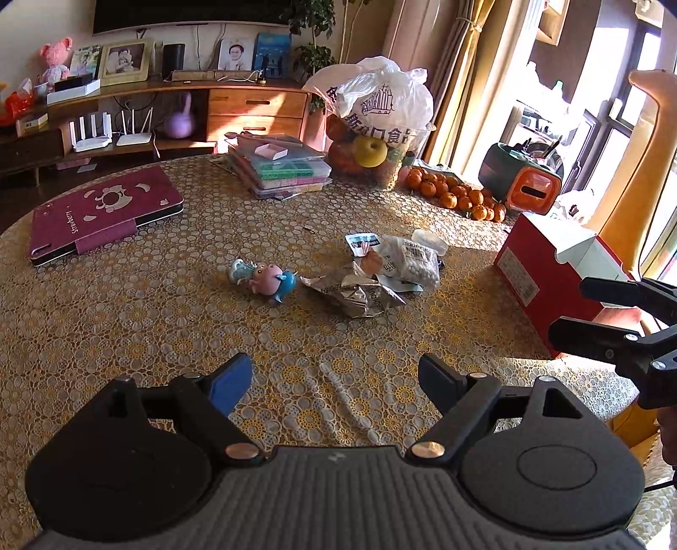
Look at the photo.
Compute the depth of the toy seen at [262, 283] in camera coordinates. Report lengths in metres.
About 0.318 m.
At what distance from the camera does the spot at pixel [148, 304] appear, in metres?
About 0.291 m.
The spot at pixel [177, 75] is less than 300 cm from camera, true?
Yes.
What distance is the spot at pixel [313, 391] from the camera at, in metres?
About 0.266 m.
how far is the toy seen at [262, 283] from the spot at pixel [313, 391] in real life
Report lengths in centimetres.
About 12.0 cm.
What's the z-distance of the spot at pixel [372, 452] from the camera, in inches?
About 2.3 in.
